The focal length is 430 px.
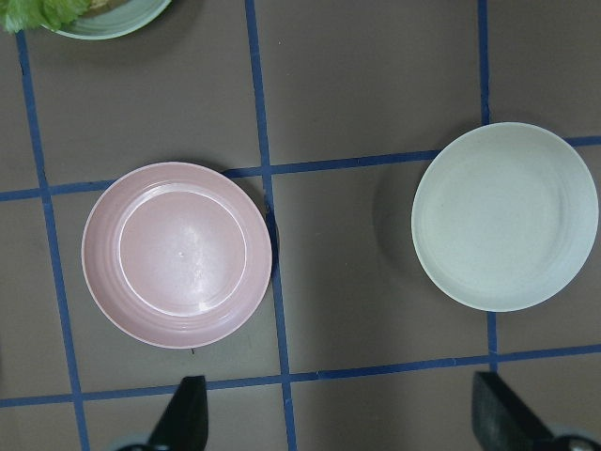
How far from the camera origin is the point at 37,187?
1.566ft

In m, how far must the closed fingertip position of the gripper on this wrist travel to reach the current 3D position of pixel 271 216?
0.335

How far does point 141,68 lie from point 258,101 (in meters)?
0.129

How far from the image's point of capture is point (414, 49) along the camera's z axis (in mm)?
464

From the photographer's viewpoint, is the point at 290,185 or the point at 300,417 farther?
the point at 300,417

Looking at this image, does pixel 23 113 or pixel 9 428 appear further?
pixel 9 428

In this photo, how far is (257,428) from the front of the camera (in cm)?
51.5

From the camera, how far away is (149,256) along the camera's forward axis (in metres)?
0.485

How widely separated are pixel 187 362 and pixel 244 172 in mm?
230

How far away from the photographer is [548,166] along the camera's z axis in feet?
1.539

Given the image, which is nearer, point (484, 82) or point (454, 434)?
point (484, 82)

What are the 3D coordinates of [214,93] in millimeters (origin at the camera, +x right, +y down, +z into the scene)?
(-97, -141, 467)

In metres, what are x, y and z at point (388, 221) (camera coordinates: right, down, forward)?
(0.094, -0.004, 0.486)

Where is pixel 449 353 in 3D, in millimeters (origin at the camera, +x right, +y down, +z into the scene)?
(169, 150, 506)

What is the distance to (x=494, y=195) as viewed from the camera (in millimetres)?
478

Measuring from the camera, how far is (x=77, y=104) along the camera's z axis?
46.6 centimetres

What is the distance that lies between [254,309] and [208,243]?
8.9cm

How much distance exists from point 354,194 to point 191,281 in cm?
20.8

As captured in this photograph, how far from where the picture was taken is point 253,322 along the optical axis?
1.639 ft

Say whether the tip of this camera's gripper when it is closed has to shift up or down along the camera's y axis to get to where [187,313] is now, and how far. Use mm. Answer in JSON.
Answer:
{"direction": "down", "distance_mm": 42}

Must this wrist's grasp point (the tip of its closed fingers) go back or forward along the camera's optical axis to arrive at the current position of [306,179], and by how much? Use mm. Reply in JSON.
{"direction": "forward", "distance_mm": 319}

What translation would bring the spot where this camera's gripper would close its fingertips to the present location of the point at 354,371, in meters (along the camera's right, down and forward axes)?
(0.046, 0.113, 0.347)

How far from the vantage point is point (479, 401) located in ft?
0.467

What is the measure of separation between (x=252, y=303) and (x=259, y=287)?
2.0 centimetres

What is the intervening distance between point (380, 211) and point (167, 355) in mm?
296
